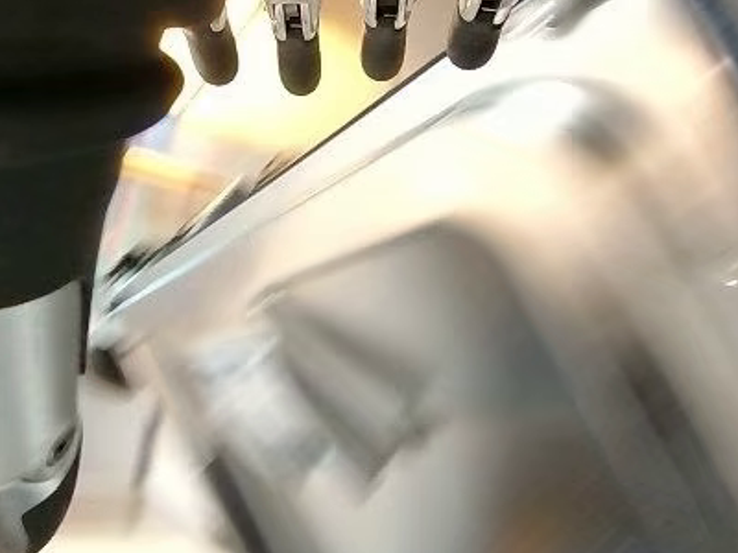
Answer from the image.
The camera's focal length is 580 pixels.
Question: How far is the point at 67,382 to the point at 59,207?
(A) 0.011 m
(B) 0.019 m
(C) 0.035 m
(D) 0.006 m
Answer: (C) 0.035 m

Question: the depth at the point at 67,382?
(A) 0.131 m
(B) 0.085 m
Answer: (B) 0.085 m

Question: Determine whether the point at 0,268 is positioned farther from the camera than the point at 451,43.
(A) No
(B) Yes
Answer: (A) No

